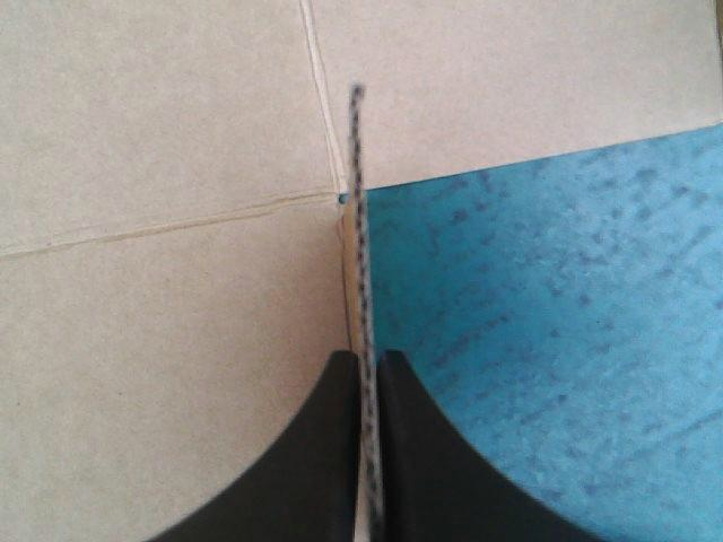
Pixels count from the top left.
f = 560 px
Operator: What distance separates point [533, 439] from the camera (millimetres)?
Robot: 157
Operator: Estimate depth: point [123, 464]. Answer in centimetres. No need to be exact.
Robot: 18
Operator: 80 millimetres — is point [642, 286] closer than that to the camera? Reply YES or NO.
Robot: NO
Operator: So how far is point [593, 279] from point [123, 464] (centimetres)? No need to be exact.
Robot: 16
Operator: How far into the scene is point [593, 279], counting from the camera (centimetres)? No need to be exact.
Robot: 15
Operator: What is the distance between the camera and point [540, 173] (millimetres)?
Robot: 149
